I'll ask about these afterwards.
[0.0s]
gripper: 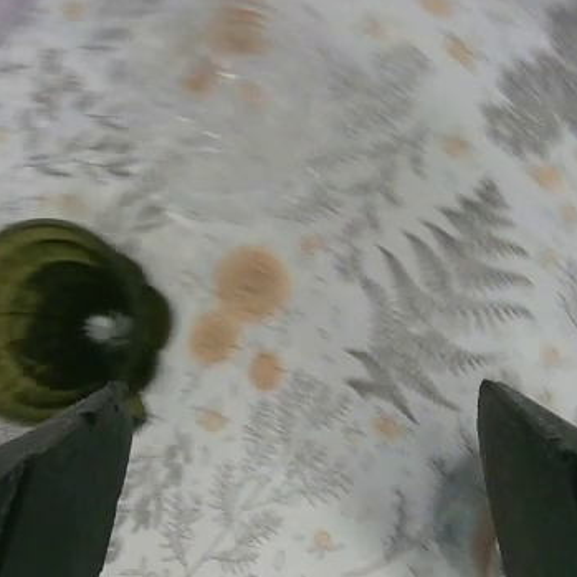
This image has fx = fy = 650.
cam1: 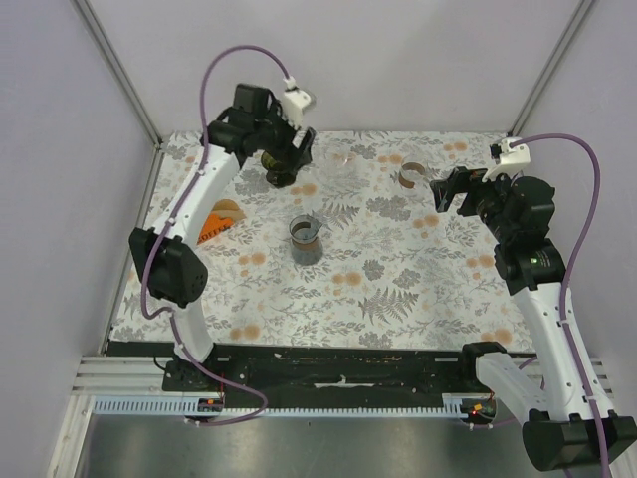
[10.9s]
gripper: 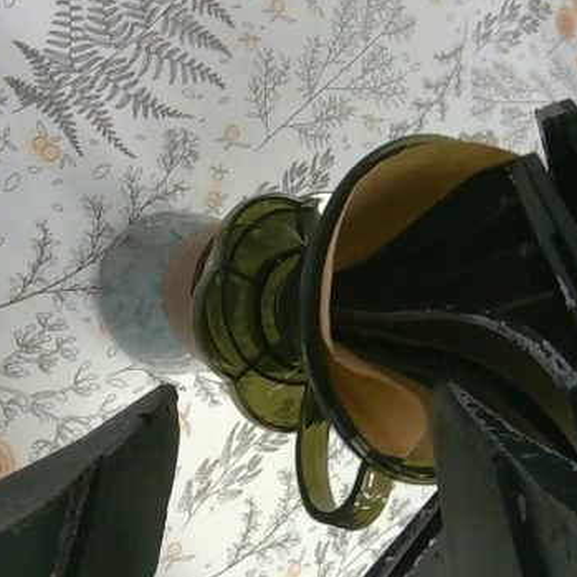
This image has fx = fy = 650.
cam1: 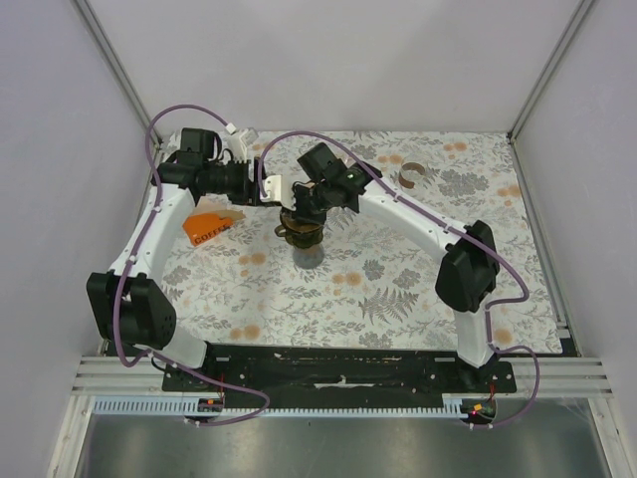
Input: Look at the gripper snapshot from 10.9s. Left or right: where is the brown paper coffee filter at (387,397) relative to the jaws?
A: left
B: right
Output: B
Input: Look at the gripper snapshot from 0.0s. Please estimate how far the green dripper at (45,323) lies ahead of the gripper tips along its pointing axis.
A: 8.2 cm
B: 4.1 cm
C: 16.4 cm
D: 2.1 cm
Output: C
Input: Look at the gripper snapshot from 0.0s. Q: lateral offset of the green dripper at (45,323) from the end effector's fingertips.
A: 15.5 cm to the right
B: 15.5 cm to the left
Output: B
